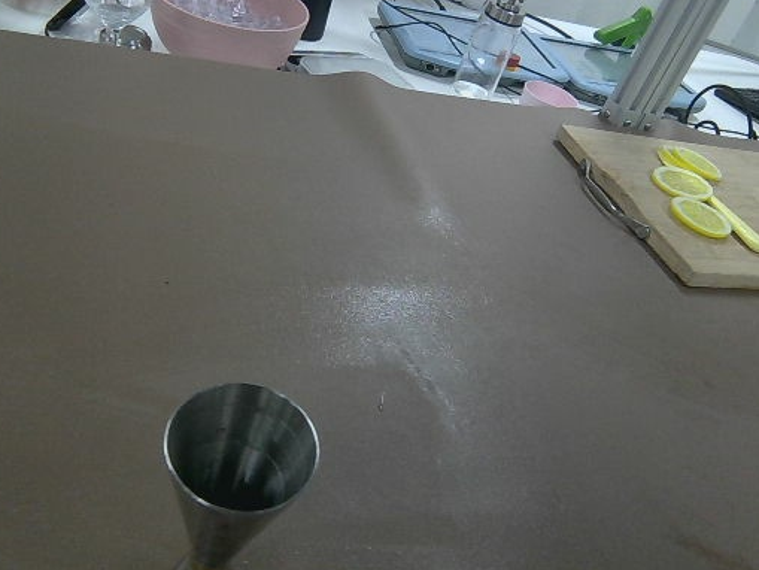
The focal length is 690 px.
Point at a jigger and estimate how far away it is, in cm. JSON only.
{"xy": [242, 446], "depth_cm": 23.7}
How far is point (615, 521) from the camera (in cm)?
37.2
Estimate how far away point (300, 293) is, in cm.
44.8
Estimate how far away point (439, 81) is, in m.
1.075
